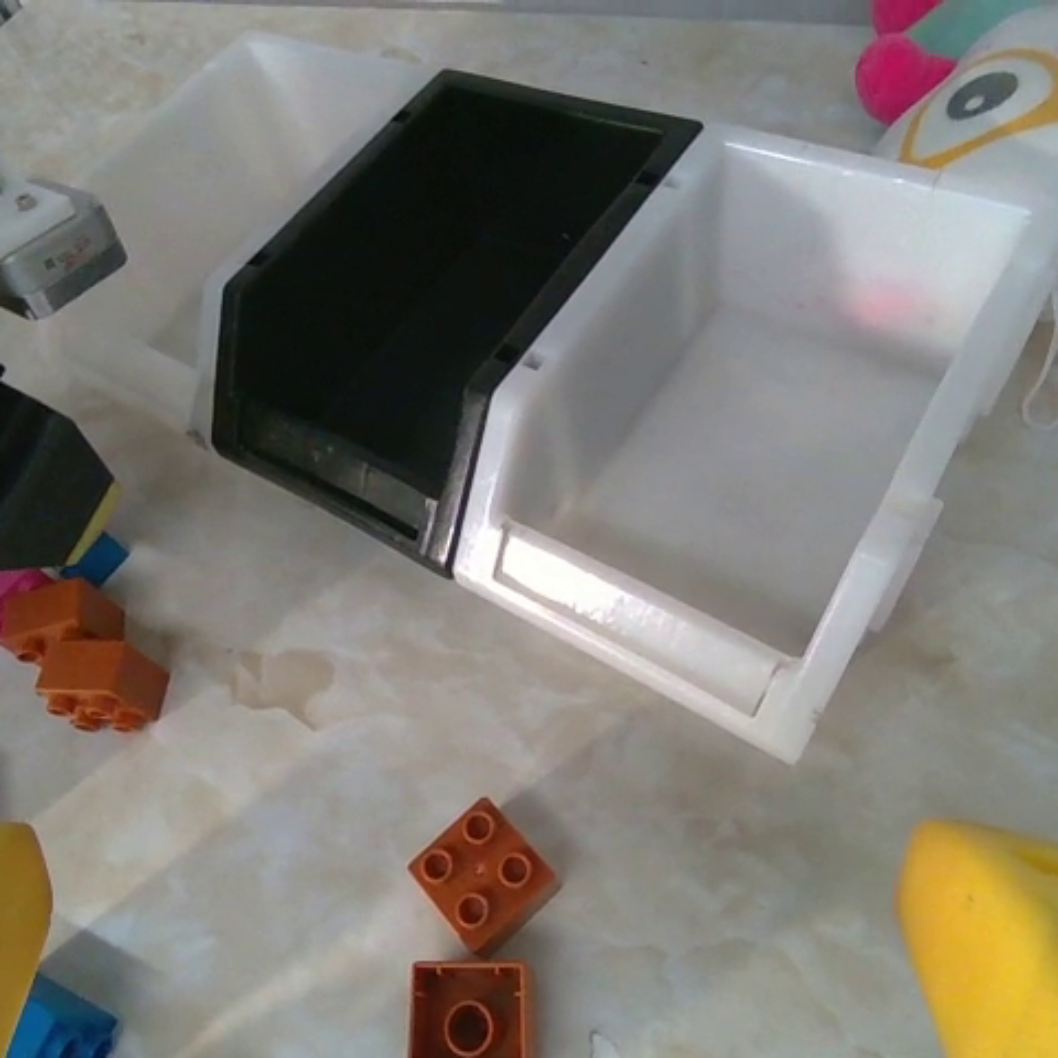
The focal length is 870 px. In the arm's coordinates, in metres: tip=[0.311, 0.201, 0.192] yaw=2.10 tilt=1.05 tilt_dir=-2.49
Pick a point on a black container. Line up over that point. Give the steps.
Black container: pixel (426, 265)
Where the gripper would land: (617, 1016)
Error right in the image ≈ -0.053 m
Error up in the image ≈ 0.300 m
Image right, in the arm's axes = (cos(yaw), sin(yaw)) = (cos(2.10), sin(2.10)) = (-0.505, 0.863)
Image up, in the arm's axes = (-sin(yaw), cos(yaw)) = (-0.863, -0.505)
Move = error right · image right + error up · image up = -0.053 · (-0.505, 0.863) + 0.300 · (-0.863, -0.505) = (-0.232, -0.197) m
Goal = tip + move = (0.311, 0.201) + (-0.232, -0.197) = (0.079, 0.004) m
Distance to move = √((-0.232)² + (-0.197)²) = 0.304 m
Already lined up (within 0.02 m)? 0.304 ≥ 0.02, so no
